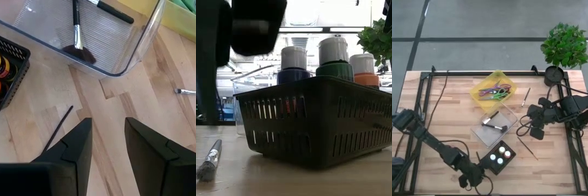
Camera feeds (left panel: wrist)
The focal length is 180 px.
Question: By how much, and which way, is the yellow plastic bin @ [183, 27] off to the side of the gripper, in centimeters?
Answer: right 14cm

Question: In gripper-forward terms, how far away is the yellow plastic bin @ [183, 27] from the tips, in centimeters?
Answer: approximately 24cm

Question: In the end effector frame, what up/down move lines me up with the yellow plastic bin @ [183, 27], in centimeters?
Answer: up 6cm

